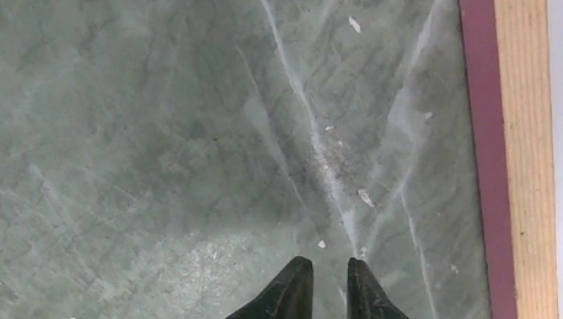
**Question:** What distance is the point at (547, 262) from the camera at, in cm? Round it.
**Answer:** 16 cm

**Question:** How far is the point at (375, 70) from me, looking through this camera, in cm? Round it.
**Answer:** 15 cm

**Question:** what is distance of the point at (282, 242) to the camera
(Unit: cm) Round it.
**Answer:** 17 cm

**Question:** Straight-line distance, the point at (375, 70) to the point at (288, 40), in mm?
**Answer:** 26 mm

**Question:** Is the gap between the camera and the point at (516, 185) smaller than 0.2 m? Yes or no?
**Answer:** yes

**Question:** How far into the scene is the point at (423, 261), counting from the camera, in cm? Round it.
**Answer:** 18 cm

